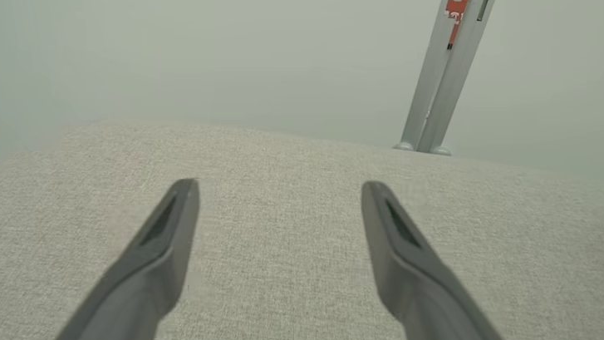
| the spot at pixel (x=12, y=335)-the spot at pixel (x=314, y=27) closer to camera | spot at pixel (x=12, y=335) |
| farther from lens, the spot at pixel (x=282, y=293) or the spot at pixel (x=184, y=115) | spot at pixel (x=184, y=115) |
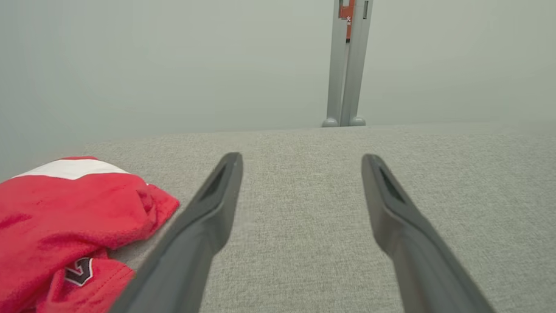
| the posts at pixel (x=350, y=59)-the spot at pixel (x=420, y=195) closer to camera | spot at pixel (x=420, y=195) |
| farther from lens, the spot at pixel (x=54, y=188) or the spot at pixel (x=152, y=20) | spot at pixel (x=152, y=20) |
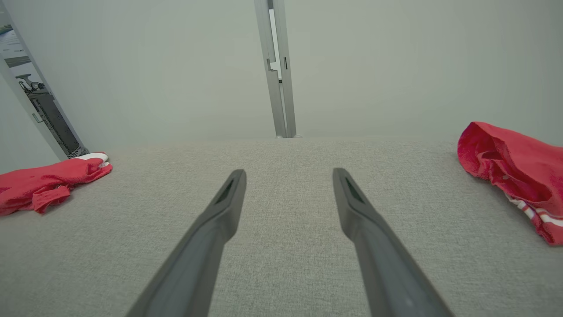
| the striped garment at pixel (x=506, y=162)-the post at pixel (x=285, y=81) closer to camera | striped garment |
| farther from lens, the spot at pixel (x=250, y=233) or the spot at pixel (x=81, y=225) | spot at pixel (x=81, y=225) |
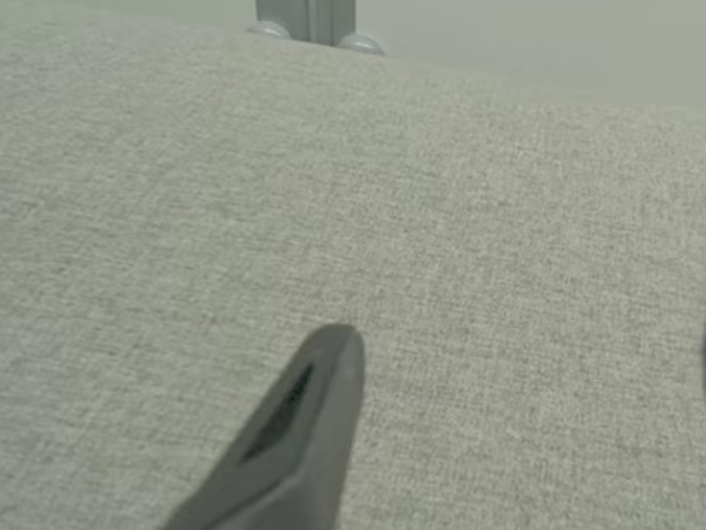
| the spot at pixel (x=170, y=470)-the spot at pixel (x=344, y=423) closer to camera | spot at pixel (x=344, y=423) |
| farther from lens, the spot at pixel (x=516, y=25) or the spot at pixel (x=667, y=520) | spot at pixel (x=516, y=25) |
